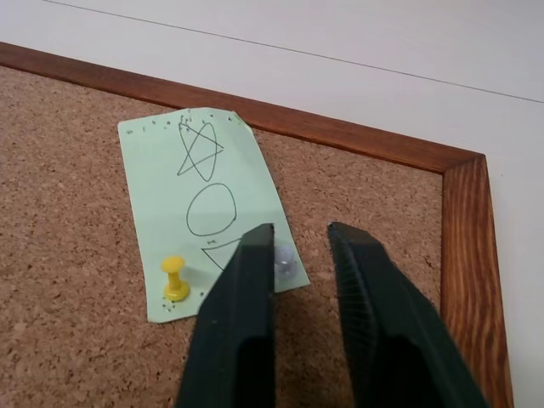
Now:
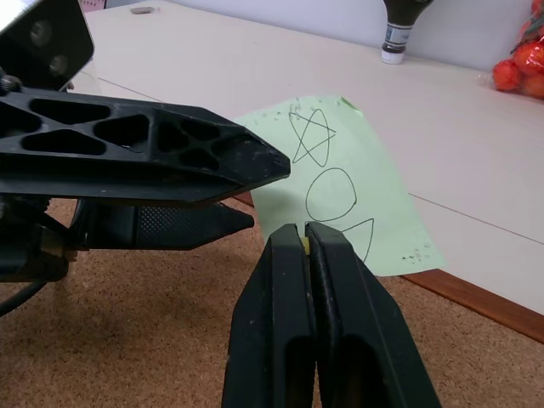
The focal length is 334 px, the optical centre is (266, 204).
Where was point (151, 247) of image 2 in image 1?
out of view
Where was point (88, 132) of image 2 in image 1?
moved
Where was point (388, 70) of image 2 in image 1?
out of view
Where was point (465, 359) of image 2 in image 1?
[331, 203]
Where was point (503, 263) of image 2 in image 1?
[387, 102]
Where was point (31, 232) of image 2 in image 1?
out of view
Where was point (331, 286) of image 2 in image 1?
on the gripper
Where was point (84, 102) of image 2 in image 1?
moved
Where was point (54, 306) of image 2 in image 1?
out of view
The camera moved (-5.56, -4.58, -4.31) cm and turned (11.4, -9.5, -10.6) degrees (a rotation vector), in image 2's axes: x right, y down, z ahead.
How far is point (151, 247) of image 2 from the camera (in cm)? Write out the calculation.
In image 1: out of view, so can't triangulate
Depth: about 15.1 cm
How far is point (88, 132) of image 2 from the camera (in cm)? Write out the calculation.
In image 1: it moved, so can't triangulate
Depth: about 8.1 cm
